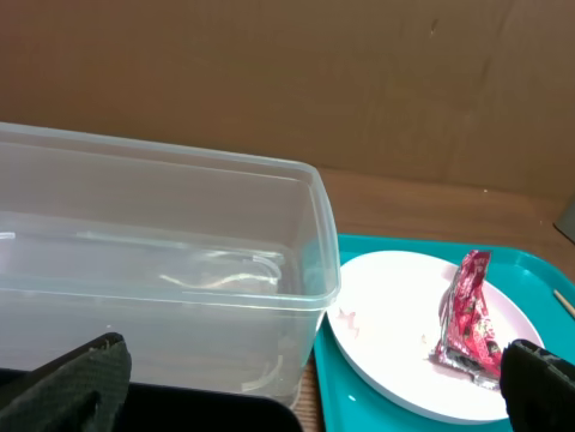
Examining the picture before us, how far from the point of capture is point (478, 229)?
0.52 m

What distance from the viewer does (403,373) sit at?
28.8cm

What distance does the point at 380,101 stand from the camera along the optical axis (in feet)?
1.88

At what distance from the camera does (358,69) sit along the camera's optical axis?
550mm

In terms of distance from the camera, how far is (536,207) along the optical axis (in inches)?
24.32

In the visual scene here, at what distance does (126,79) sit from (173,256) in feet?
1.03

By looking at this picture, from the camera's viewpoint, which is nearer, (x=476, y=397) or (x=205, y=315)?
(x=205, y=315)

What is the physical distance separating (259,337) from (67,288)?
0.10 meters

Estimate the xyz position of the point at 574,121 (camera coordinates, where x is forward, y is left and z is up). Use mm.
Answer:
(594, -466, 153)

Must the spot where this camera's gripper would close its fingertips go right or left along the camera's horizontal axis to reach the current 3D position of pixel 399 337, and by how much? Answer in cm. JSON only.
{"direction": "right", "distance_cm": 8.8}

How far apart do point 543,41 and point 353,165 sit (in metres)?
0.33

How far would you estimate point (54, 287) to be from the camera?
0.19m

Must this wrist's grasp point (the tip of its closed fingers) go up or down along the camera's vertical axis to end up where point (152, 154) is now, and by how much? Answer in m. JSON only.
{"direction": "up", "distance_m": 0.088}

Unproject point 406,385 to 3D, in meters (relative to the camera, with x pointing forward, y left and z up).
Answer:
(0.279, -0.088, -0.125)

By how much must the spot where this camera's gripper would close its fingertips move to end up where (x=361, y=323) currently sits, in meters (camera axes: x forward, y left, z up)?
(0.229, -0.056, -0.056)

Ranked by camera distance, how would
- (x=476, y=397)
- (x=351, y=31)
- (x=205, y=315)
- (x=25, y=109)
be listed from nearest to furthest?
1. (x=205, y=315)
2. (x=476, y=397)
3. (x=351, y=31)
4. (x=25, y=109)

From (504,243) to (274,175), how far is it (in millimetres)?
344

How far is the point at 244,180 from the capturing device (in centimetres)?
35.7

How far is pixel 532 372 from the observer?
79 millimetres

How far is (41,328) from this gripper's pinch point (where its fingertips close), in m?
0.17

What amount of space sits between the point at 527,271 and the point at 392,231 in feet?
0.54

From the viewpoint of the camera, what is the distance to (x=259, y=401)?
0.706 feet

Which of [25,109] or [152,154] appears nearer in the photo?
[152,154]

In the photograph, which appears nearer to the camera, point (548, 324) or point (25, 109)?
point (548, 324)

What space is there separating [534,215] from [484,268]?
31.6 cm

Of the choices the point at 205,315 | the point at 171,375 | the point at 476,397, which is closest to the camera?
the point at 205,315

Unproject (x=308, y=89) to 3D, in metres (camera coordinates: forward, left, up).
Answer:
(0.565, -0.031, 0.183)
